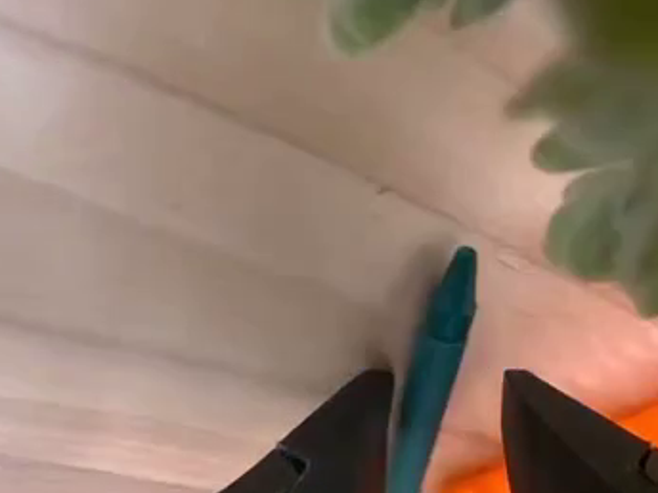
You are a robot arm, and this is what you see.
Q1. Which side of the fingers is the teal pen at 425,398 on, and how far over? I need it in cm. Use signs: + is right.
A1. -0.5

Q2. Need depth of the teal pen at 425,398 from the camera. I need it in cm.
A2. 10.6

